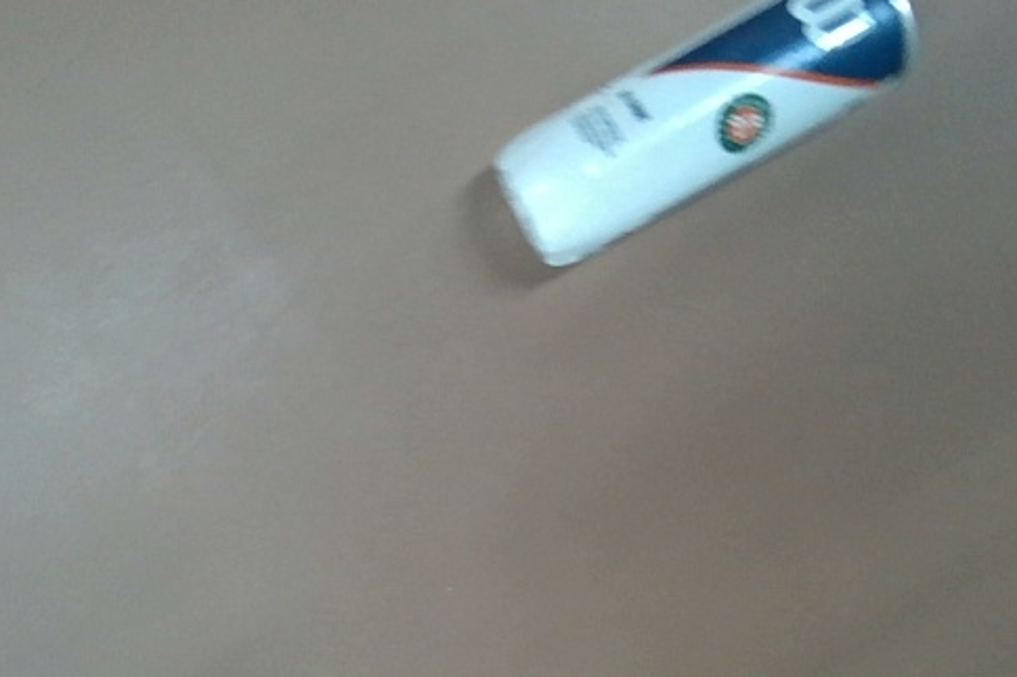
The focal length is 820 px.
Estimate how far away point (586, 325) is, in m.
0.508
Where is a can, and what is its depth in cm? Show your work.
Location: (737, 95)
Opposite edges: (677, 47), (745, 168)
Apparent size = sqrt((745 - 677)^2 + (168 - 47)^2) = 139 px
Actual size: about 7.1 cm
Distance from the camera = focal length * actual size / apparent size = 820 * 7.1 / 139 = 41.9 cm
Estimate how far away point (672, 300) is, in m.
0.507
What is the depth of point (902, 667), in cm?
59.5
